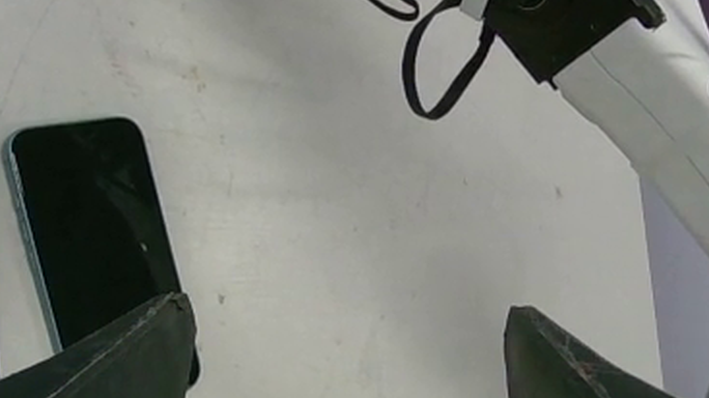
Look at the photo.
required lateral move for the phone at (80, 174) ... Left
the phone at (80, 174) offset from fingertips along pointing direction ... 0.175 metres
